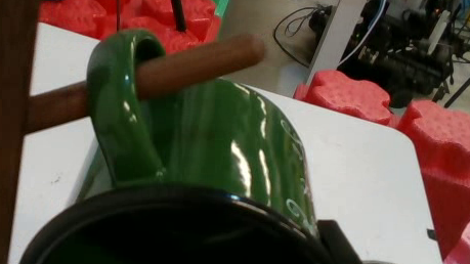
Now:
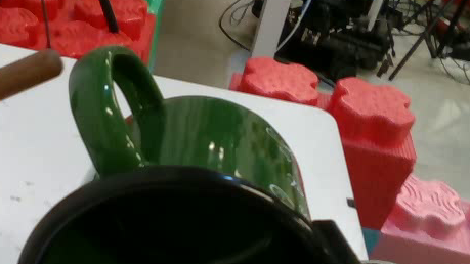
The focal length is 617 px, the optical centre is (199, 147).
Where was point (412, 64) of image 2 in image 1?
[469, 94]
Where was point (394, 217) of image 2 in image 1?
[457, 253]
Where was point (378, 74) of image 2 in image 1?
[434, 100]
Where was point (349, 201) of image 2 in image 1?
[430, 232]
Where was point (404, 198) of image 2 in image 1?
[469, 233]
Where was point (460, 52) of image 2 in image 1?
out of view
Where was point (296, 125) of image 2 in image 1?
[371, 144]
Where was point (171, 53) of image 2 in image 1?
hidden
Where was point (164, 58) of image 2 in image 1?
hidden
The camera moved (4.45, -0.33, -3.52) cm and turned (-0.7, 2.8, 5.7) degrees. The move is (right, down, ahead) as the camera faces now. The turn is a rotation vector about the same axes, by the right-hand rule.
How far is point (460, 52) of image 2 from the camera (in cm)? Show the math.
In image 1: out of view, so can't triangulate
Estimated depth ≈ 250.4 cm
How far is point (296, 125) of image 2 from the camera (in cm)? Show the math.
In image 1: (371, 144)
Lens distortion: small
Corrected for the turn = (371, 144) rotated by (0.7, -2.8, -5.7) degrees = (338, 121)
Parallax in x = 338 − 296 = 42 px
Pixels from centre = 338 − 199 = 139 px
Depth = (focal length × move right − pixels from centre × move ahead) / parallax = (617 × 4.45 − 139 × (-3.52)) / 42 = (2745.65 − (-489.28)) / 42 = 3234.93 / 42 = 77.0 cm
